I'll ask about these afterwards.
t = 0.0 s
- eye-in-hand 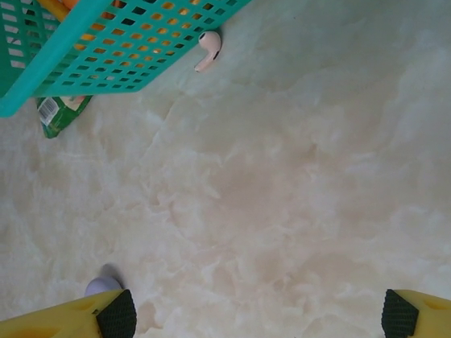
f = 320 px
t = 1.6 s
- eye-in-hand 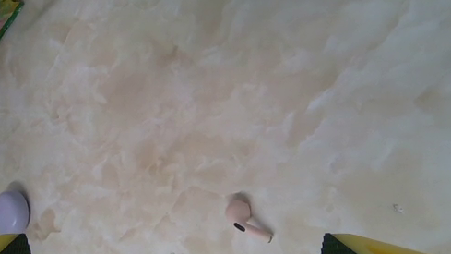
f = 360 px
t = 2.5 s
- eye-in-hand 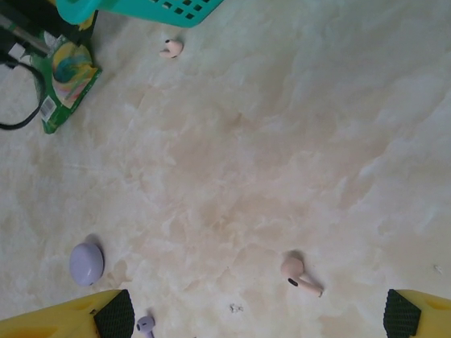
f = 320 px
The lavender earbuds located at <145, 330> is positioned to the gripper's left.
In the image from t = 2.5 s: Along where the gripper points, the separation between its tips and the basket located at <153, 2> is 21.9 cm.
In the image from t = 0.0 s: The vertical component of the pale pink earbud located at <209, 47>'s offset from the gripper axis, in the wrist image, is 6.3 cm up.
